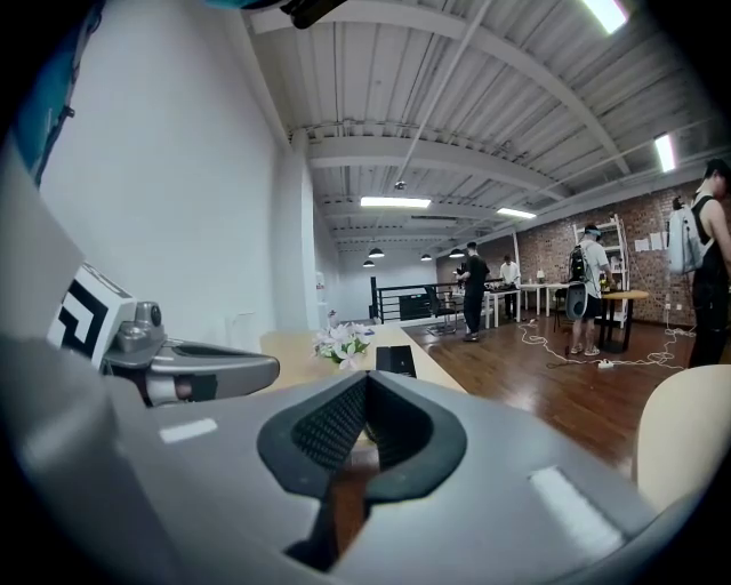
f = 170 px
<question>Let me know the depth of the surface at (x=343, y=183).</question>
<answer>2.87 m</answer>
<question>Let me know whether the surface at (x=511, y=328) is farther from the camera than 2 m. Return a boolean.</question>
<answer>true</answer>
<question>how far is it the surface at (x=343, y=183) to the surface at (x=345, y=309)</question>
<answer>3.21 m</answer>
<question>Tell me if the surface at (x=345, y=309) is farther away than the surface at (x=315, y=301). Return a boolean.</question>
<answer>true</answer>
